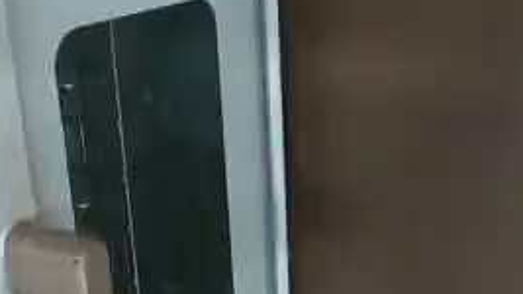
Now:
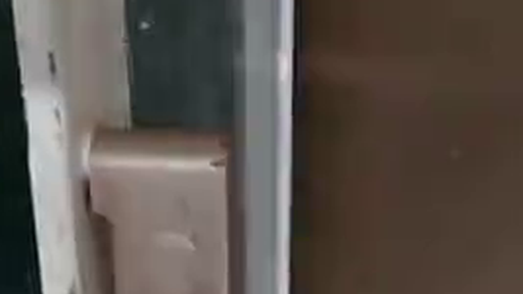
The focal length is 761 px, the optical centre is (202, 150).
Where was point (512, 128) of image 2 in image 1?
[475, 183]
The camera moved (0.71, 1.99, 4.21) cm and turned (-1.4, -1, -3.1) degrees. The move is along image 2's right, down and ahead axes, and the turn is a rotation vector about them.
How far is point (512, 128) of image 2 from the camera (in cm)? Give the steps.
Match in image 1: (475, 183)
Lens distortion: small
Corrected for the turn = (475, 183) rotated by (1.4, 1, 3.1) degrees = (488, 180)
Parallax in y = 180 - 128 = 52 px
Pixels from centre = 180 - 150 = 30 px
Depth = (focal length · move down - pixels from centre · move ahead) / parallax = (761 · 1.99 - 30 · 4.21) / 52 = (1514.39 - 126.3) / 52 = 1388.09 / 52 = 26.7 cm
